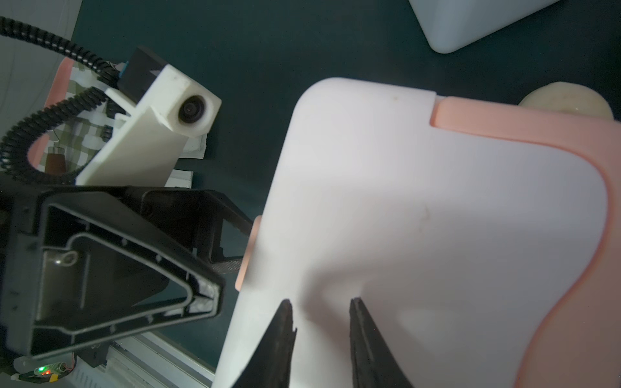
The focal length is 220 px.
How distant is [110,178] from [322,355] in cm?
14.4

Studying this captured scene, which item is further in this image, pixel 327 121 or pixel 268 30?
pixel 268 30

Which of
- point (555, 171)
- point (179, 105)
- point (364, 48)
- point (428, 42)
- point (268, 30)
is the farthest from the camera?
point (268, 30)

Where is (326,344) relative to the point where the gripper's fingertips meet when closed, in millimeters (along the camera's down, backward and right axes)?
(15, -4, 4)

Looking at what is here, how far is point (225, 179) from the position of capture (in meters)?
0.32

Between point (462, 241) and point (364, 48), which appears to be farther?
point (364, 48)

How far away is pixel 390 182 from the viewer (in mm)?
101

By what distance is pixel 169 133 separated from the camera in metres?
0.13

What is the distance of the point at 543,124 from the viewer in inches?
3.50

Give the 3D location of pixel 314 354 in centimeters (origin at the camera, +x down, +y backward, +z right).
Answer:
(7.0, -9.9, -0.1)

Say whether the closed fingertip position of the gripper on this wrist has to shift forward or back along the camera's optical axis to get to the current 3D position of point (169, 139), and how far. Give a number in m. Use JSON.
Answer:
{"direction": "forward", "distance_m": 0.041}

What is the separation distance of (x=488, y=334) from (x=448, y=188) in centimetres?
5.5

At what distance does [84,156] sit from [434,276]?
57.7 centimetres

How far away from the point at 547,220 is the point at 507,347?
0.159ft

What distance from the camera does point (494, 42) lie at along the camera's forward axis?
235 mm

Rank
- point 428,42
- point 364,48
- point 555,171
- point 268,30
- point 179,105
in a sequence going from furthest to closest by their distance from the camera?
1. point 268,30
2. point 364,48
3. point 428,42
4. point 179,105
5. point 555,171

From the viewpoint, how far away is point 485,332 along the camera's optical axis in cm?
8.6

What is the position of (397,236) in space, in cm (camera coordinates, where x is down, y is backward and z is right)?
(1.9, -9.7, 3.6)

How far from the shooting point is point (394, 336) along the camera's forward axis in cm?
9.3

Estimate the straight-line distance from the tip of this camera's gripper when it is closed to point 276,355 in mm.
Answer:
29

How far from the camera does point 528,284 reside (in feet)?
0.28

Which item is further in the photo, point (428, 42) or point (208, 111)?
point (428, 42)

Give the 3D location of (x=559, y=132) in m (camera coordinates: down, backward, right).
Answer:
(-0.022, -0.087, 0.097)

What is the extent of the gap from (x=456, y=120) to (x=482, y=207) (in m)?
0.04

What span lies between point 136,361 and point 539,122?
0.50m

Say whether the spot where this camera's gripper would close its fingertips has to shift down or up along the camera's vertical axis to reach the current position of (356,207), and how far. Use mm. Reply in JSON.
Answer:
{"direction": "up", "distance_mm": 43}

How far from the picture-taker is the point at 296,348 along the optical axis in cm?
10.2
